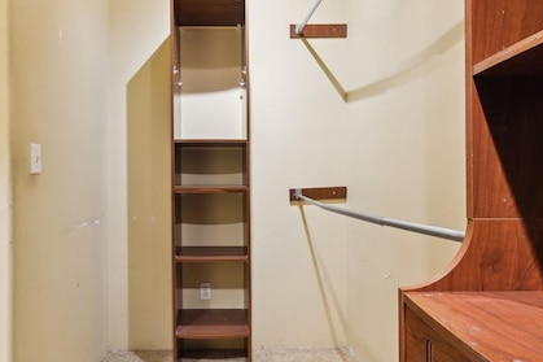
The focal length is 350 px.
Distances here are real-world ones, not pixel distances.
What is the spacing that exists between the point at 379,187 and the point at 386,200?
11 cm

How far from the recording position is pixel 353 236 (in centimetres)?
218

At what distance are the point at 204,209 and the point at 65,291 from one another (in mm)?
918

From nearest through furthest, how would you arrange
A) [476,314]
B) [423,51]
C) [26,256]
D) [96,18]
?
[476,314] → [26,256] → [423,51] → [96,18]

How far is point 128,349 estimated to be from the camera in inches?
83.6

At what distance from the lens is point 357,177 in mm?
2124

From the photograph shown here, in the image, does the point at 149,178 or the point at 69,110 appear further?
the point at 149,178

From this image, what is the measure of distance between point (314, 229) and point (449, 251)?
3.37 feet

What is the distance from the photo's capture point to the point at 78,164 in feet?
5.30

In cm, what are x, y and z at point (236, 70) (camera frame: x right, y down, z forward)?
(-24, -71, 219)

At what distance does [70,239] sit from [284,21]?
5.90ft

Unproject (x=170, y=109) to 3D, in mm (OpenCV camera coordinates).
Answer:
(-614, -428, 1991)

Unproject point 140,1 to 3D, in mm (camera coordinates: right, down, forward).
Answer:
(-847, -1149, 2090)

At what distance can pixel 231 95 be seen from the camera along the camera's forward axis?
219 cm

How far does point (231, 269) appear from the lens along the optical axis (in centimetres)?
221

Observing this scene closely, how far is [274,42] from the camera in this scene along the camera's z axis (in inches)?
87.4

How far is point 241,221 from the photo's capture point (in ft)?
7.28

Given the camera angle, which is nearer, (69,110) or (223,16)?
(69,110)

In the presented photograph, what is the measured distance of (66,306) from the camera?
1500mm

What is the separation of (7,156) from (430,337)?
1.26 meters

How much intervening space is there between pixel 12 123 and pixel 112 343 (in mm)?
1613

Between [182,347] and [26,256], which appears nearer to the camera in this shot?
[26,256]

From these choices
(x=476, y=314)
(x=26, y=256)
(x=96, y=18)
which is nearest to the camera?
(x=476, y=314)
